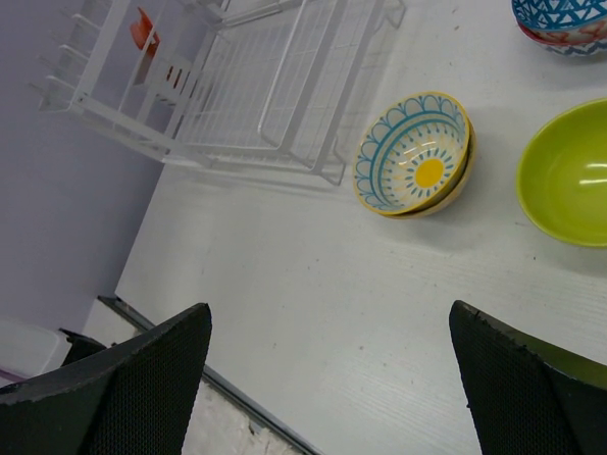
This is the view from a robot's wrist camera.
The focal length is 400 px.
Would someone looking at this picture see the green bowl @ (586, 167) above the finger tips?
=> yes
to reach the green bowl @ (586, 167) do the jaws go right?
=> yes
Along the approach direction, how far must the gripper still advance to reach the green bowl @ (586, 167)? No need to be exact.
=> 7 in
